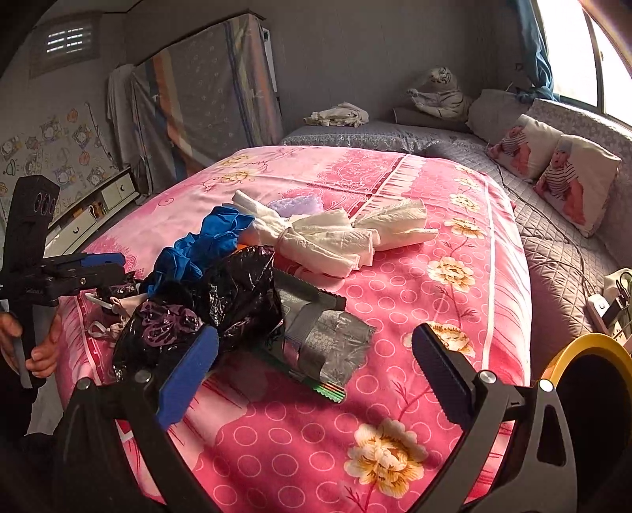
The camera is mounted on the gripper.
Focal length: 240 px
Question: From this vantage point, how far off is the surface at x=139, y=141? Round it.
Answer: 199 centimeters

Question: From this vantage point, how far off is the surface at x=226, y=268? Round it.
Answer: 17 centimeters

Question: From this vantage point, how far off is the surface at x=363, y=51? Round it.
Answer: 161 centimeters

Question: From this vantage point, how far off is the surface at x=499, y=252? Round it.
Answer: 23 centimeters

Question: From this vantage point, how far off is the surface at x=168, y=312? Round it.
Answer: 14 centimeters

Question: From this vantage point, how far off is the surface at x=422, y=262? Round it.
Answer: 23 centimeters

